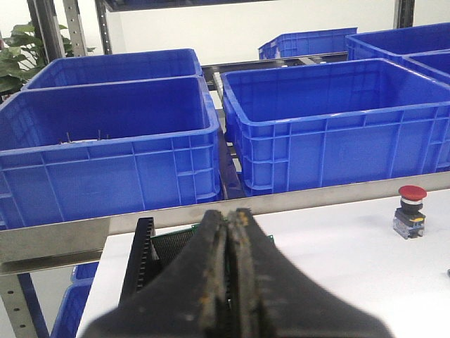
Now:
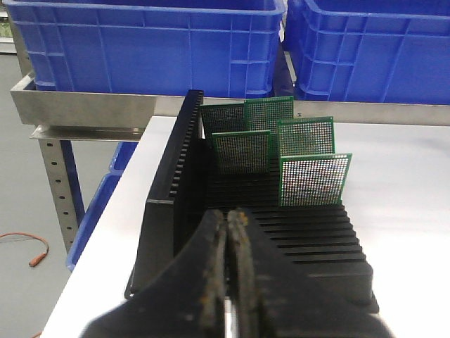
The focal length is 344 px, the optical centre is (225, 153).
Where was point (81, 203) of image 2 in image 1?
[45, 327]
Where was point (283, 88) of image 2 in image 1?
[231, 186]
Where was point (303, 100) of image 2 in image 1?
[250, 196]
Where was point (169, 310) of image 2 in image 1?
on the gripper
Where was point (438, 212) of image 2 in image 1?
[384, 303]
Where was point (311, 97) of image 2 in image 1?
[257, 192]
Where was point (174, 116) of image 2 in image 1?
[131, 232]
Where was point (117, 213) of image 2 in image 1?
out of view
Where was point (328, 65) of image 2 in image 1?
[266, 163]
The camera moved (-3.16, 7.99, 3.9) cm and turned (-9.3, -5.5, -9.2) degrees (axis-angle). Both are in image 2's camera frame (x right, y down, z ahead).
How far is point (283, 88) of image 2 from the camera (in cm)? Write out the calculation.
Same point in image 1: (231, 186)
Lens distortion: small
Corrected for the turn = (231, 186) rotated by (9.3, 5.5, 9.2) degrees = (263, 133)
Disparity in y = 133 - 88 = 45 px
Pixels from centre = 133 - 153 = -20 px
Depth = (focal length * move down - pixels from centre * move ahead) / disparity = (344 * 7.99 - (-20) * 3.9) / 45 = (2748.56 - (-78)) / 45 = 2826.56 / 45 = 62.8 cm
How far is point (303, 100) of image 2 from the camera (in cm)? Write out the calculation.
Same point in image 1: (250, 196)
Lens distortion: small
Corrected for the turn = (250, 196) rotated by (9.3, 5.5, 9.2) degrees = (280, 146)
Disparity in y = 146 - 100 = 46 px
Pixels from centre = 146 - 153 = -7 px
Depth = (focal length * move down - pixels from centre * move ahead) / disparity = (344 * 7.99 - (-7) * 3.9) / 46 = (2748.56 - (-27.3)) / 46 = 2775.86 / 46 = 60.3 cm
